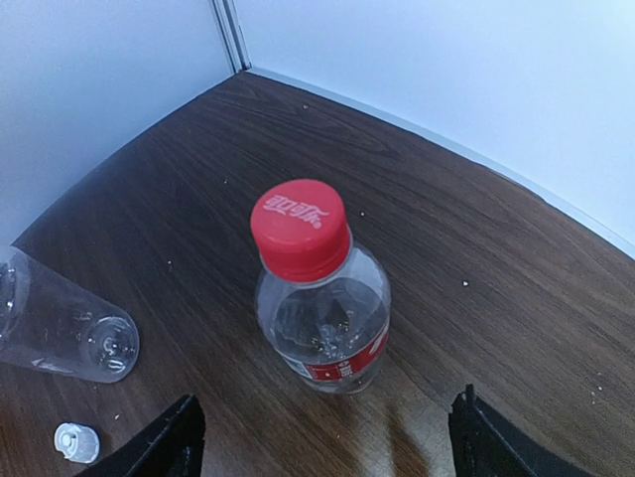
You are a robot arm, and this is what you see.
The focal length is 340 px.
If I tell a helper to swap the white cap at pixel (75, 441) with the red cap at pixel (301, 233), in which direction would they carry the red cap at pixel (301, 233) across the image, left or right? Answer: Left
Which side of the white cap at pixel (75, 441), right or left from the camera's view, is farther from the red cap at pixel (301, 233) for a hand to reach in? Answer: Left
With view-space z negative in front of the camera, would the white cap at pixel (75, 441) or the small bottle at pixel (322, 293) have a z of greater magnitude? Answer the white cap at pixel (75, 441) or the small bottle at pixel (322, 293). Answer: The white cap
